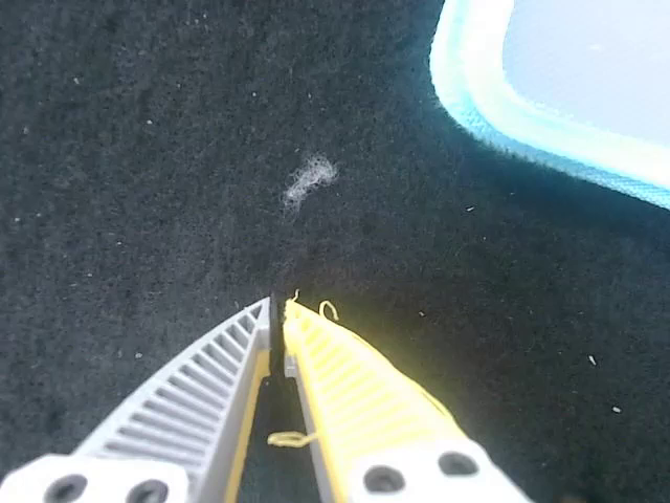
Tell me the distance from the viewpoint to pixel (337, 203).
14.6 cm

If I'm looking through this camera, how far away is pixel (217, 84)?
14.7 cm

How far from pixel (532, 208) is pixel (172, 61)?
12.0 cm

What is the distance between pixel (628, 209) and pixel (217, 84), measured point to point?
13.3 cm

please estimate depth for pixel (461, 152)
14.8 cm

